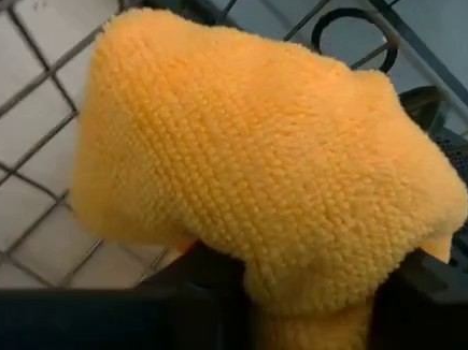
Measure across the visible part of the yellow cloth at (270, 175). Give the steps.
Physical size ≈ 8.5 cm
Endpoints: (96, 52), (396, 264)
Size in pixels = √((396 − 96)² + (264 − 52)²) = 367 px
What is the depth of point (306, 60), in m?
0.09
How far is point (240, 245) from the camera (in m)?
0.07
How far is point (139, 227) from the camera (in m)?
0.09
